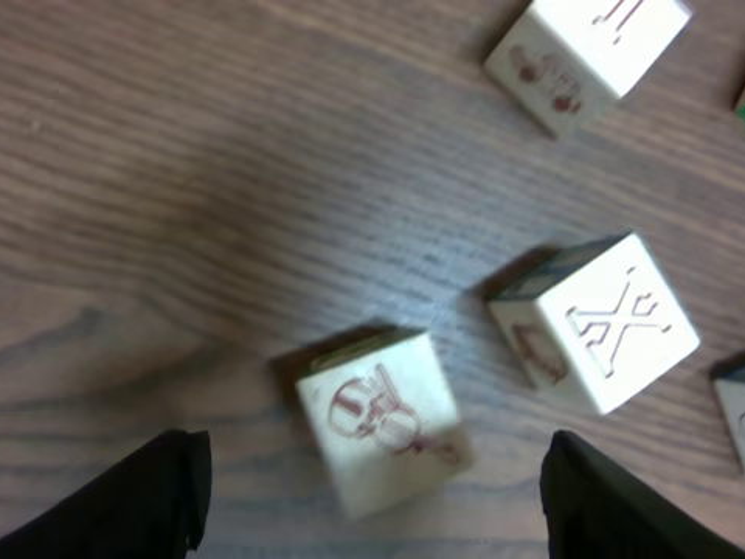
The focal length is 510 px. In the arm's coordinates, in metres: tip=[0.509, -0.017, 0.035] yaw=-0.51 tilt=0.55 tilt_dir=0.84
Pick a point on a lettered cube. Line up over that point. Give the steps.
Lettered cube: pixel (376, 396)
Spot straight below the gripper: (349, 448)
Gap right in the image ≈ 0.005 m
Gap up in the image ≈ 0.011 m
Image right, in the arm's axes = (cos(yaw), sin(yaw)) = (cos(-0.51), sin(-0.51)) = (0.873, -0.488)
Image up, in the arm's axes = (-sin(yaw), cos(yaw)) = (0.488, 0.873)
Move = gap right × image right + gap up × image up = 0.005 × (0.873, -0.488) + 0.011 × (0.488, 0.873) = (0.010, 0.007) m
Target = tip + move = (0.509, -0.017) + (0.010, 0.007) = (0.519, -0.010) m
Distance to move = √(0.010² + 0.007²) = 0.012 m
Lined up already (within 0.02 m)? 0.012 < 0.02, so yes
